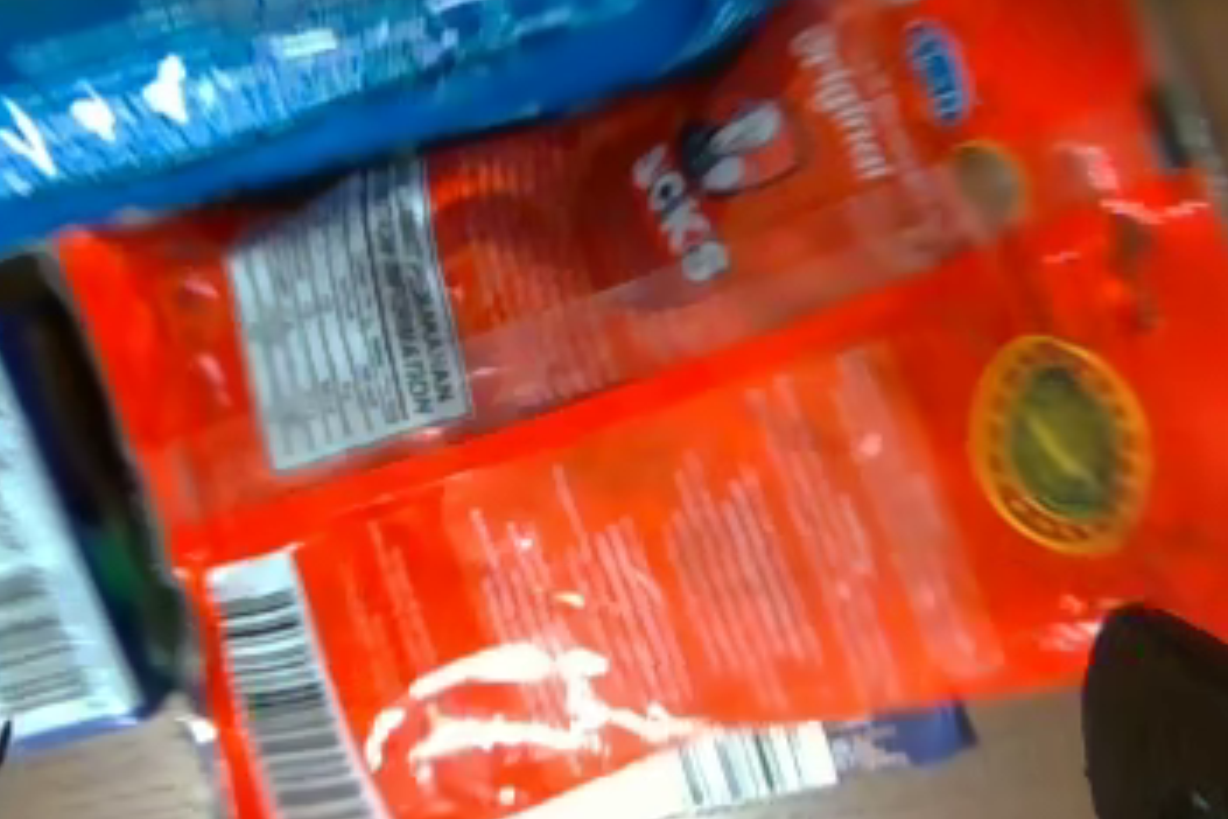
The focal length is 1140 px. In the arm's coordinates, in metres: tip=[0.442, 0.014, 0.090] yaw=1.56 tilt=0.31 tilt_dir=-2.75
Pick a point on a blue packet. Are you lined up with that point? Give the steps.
Blue packet: at (250, 43)
Where the gripper would land: (567, 499)
Error right in the image ≈ -0.043 m
Error up in the image ≈ 0.058 m
Image right, in the arm's axes = (cos(yaw), sin(yaw)) = (cos(1.56), sin(1.56)) = (0.011, 1.000)
Image up, in the arm's axes = (-sin(yaw), cos(yaw)) = (-1.000, 0.011)
Move = error right * image right + error up * image up = -0.043 * (0.011, 1.000) + 0.058 * (-1.000, 0.011) = (-0.058, -0.042) m
New position = tip + move = (0.442, 0.014) + (-0.058, -0.042) = (0.384, -0.028) m
Length of the move = sqrt((-0.058)^2 + (-0.042)^2) = 0.072 m
Lined up (within 0.02 m)? 0.072 >= 0.02, so no
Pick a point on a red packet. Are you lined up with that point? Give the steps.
Red packet: at (704, 463)
Where the gripper would land: (567, 499)
Error right in the image ≈ 0.017 m
Error up in the image ≈ 0.005 m
Image right, in the arm's axes = (cos(yaw), sin(yaw)) = (cos(1.56), sin(1.56)) = (0.011, 1.000)
Image up, in the arm's axes = (-sin(yaw), cos(yaw)) = (-1.000, 0.011)
Move = error right * image right + error up * image up = 0.017 * (0.011, 1.000) + 0.005 * (-1.000, 0.011) = (-0.005, 0.017) m
New position = tip + move = (0.442, 0.014) + (-0.005, 0.017) = (0.437, 0.031) m
Length of the move = sqrt((-0.005)^2 + 0.017^2) = 0.018 m
Lined up (within 0.02 m)? 0.018 < 0.02, so yes
